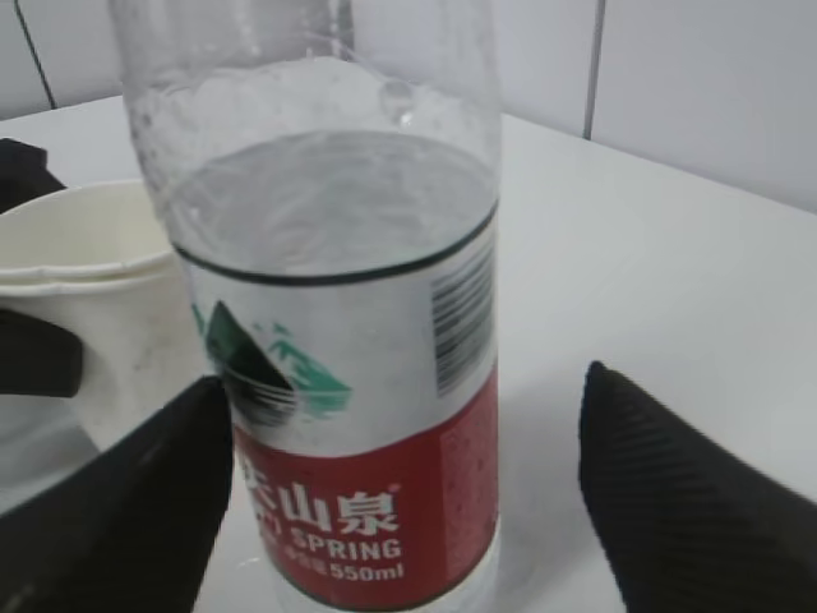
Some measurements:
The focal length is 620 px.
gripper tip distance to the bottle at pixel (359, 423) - 1.4 centimetres.
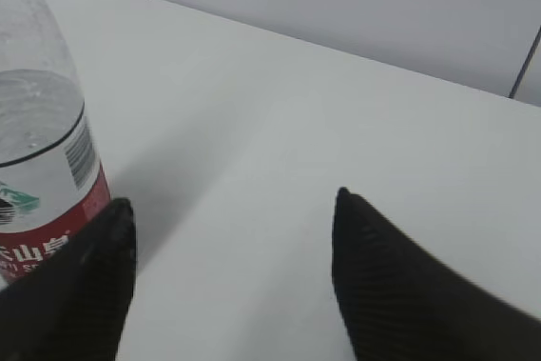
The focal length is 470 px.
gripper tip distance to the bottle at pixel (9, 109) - 9.8 centimetres.
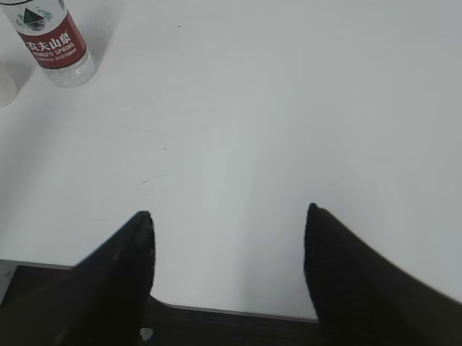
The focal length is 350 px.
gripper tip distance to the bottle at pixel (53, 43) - 38.7 centimetres.
